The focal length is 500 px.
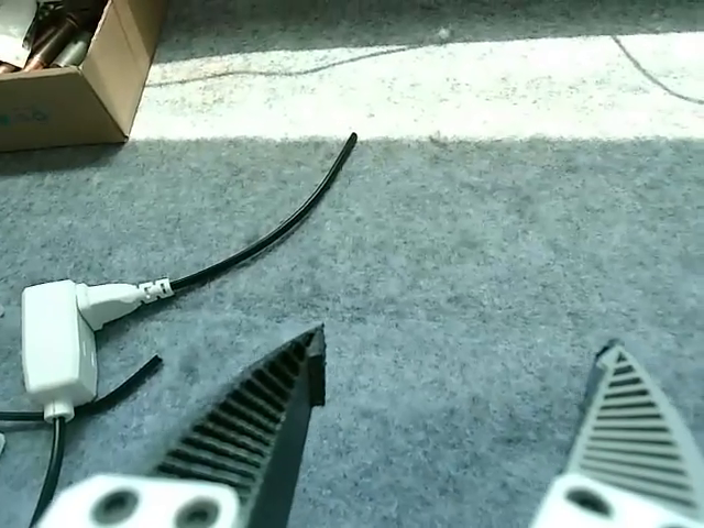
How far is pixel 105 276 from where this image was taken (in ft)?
0.80

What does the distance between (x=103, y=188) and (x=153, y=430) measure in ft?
0.46

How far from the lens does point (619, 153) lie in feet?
0.81

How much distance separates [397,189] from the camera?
251mm

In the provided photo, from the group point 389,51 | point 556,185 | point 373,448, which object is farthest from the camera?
point 389,51

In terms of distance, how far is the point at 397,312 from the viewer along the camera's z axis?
217 millimetres

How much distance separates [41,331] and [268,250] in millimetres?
99

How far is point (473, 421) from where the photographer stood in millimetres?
191

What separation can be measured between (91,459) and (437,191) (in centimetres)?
19.2

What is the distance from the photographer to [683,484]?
0.242 feet

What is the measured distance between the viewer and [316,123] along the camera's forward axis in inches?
11.02

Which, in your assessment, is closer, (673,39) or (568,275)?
(568,275)

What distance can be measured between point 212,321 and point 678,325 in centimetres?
19.6

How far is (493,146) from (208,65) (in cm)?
18.5

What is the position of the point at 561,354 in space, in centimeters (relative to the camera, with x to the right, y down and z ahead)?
(8.4, 3.6, 20.0)

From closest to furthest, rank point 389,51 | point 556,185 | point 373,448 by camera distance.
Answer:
point 373,448 < point 556,185 < point 389,51

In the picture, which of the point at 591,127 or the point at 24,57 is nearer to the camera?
the point at 591,127

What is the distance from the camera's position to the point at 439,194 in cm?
24.6

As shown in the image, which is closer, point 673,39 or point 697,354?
point 697,354

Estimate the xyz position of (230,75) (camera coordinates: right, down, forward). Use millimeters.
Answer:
(-75, -116, 308)

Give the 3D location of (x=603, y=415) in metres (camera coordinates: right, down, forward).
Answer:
(0.045, 0.027, 0.090)

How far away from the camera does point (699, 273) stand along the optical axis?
0.21m

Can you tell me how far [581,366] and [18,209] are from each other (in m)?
0.29
